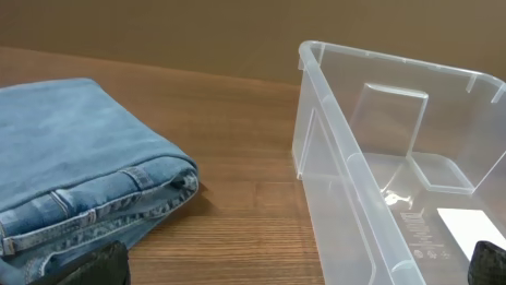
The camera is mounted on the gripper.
Relative to my gripper, is the jeans near (56, 177) on the left or the right?
1) right
2) left
Answer: 2
Moving forward 10 inches along where it's aimed, does the hand stay short of the jeans near (56, 177)?
1) Yes
2) No
Answer: 2
